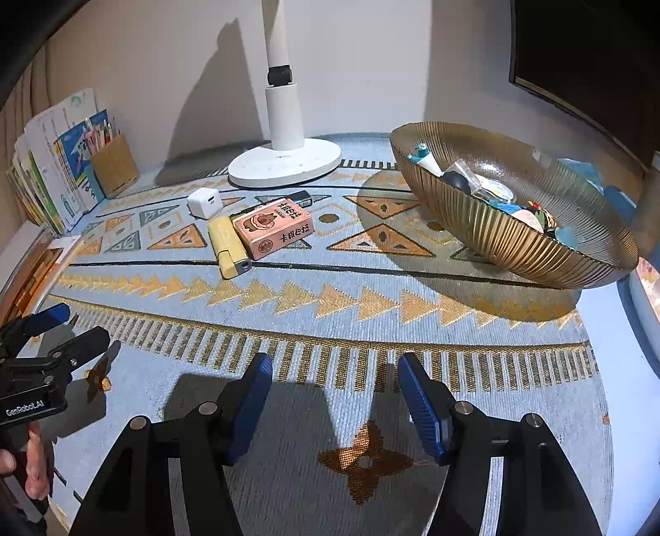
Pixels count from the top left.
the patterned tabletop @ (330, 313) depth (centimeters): 16.0
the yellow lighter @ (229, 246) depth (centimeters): 19.0
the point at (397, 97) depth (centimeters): 29.9
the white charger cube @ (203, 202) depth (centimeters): 22.8
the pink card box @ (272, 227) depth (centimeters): 19.0
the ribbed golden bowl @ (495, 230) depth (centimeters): 11.7
